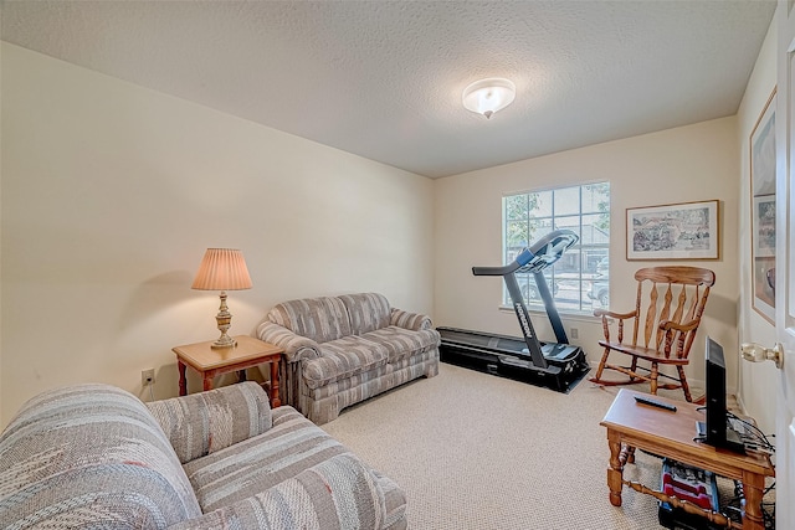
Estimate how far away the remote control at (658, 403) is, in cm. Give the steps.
Edges: (634, 397), (676, 409)
True size across the view ≈ 24.0 cm
Apparent size = √((676 − 634)² + (409 − 397)²) = 44 px
Focal length ≈ 320 px
Distance = focal length × true size / apparent size = 320 × 24.0 / 44 = 174.5 cm
